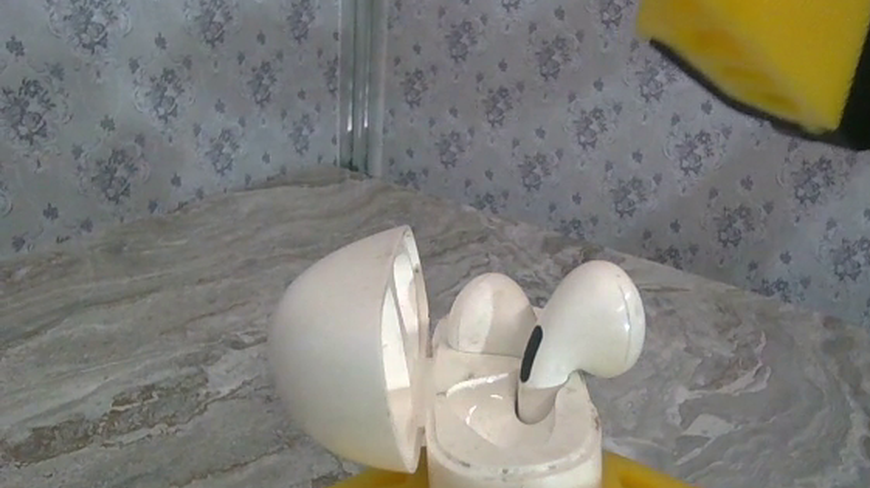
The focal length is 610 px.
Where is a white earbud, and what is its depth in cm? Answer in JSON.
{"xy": [490, 318], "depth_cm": 7.4}
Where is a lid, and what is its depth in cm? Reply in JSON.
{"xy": [349, 324], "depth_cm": 6.0}
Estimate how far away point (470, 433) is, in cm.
6.3
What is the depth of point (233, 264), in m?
0.485
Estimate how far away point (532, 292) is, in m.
0.509
